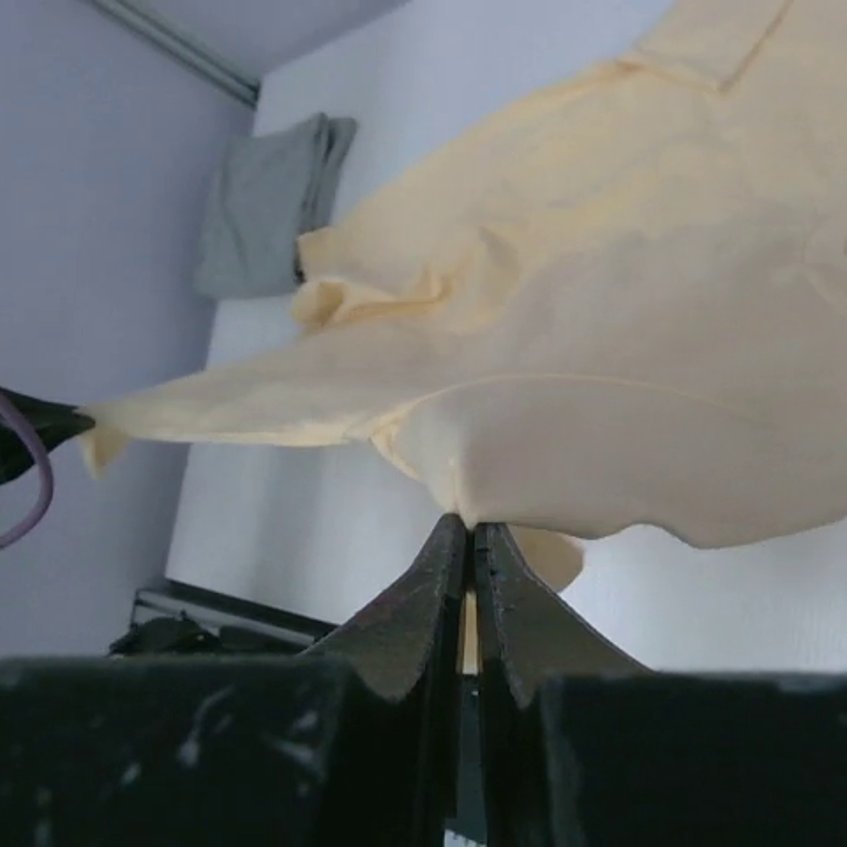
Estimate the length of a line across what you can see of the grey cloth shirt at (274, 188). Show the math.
Physical size ≈ 21.3 cm
Endpoints: (242, 297), (293, 128)
Size in pixels = √((293 − 242)² + (297 − 128)²) = 177 px
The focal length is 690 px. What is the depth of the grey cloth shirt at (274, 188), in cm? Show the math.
Depth = focal length × physical size ÷ size in pixels = 690 × 21.3 ÷ 177 = 83.0 cm
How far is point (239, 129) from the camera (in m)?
1.009
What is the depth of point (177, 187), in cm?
93.7
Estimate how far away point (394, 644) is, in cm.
7.9
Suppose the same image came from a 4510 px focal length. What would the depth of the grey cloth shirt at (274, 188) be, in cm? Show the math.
Depth = focal length × physical size ÷ size in pixels = 4510 × 21.3 ÷ 177 = 542.7 cm
